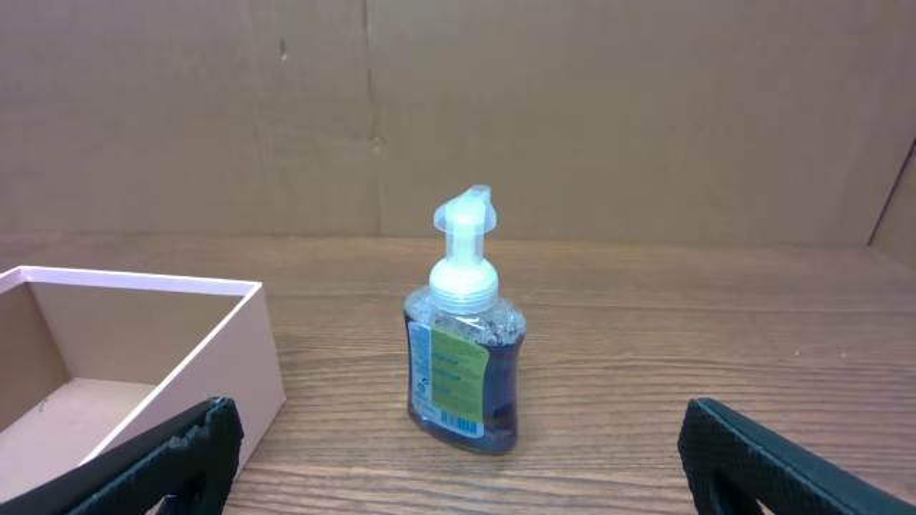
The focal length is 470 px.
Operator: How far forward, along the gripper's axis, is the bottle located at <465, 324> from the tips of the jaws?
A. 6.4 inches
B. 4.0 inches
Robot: A
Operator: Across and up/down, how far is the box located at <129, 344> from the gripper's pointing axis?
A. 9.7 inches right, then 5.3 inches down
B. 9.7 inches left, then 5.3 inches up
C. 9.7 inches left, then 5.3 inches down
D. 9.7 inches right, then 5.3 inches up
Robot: C
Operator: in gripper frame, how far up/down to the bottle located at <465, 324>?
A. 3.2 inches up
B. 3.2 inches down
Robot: B
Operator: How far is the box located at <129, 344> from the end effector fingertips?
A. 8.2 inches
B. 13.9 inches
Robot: B
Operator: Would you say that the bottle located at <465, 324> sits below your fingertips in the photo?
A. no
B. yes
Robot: A
